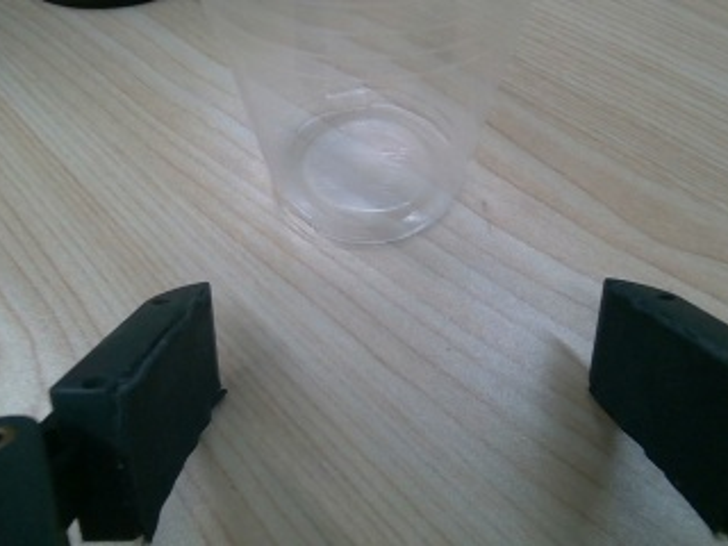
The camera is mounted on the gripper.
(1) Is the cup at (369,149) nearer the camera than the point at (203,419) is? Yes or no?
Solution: no
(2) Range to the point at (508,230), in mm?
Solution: 120
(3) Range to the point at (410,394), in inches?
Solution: 4.0
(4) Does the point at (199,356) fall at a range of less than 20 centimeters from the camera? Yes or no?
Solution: yes
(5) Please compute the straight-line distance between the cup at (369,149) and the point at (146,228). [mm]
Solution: 58
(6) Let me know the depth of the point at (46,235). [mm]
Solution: 120
